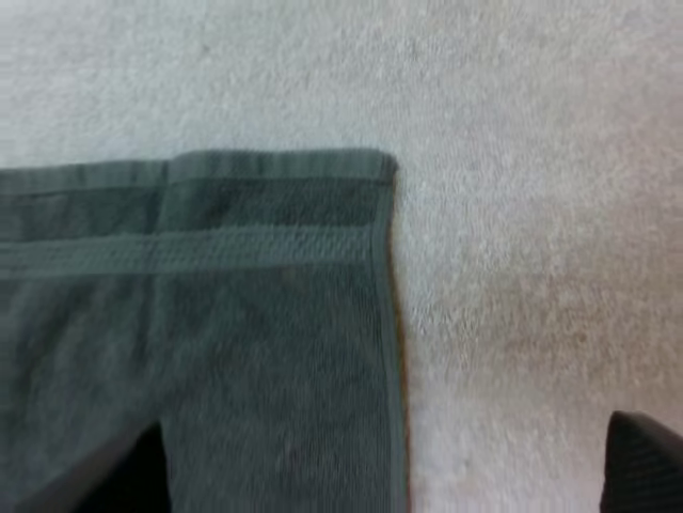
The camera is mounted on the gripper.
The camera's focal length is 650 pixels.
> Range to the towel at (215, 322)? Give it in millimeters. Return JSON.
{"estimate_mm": 369}
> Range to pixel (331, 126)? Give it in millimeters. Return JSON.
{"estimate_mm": 368}
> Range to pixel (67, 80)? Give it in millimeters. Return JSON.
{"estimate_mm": 409}
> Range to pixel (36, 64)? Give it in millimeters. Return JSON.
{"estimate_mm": 415}
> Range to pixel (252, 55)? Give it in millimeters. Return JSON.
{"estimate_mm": 381}
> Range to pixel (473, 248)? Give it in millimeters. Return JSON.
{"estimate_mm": 345}
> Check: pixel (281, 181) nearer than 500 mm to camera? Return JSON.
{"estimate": true}
